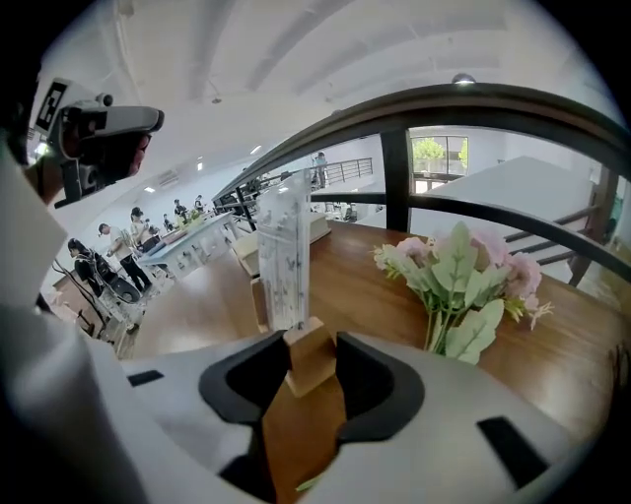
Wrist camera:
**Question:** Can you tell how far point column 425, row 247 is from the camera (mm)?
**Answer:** 155

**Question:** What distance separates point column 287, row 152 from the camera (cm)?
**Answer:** 48.1

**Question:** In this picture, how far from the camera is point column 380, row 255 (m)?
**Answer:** 0.197

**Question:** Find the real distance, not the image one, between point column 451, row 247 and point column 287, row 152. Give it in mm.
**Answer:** 579

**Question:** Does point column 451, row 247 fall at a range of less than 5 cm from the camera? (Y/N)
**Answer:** N

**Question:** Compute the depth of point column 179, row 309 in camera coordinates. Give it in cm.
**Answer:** 25.4

